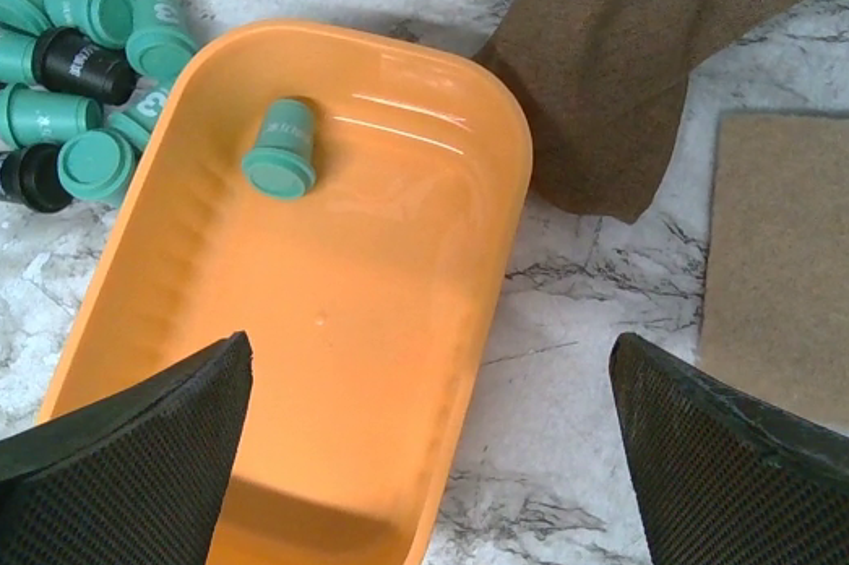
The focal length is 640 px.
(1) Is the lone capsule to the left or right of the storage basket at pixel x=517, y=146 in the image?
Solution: left
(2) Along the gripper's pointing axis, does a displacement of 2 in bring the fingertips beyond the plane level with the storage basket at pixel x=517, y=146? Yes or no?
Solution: No.
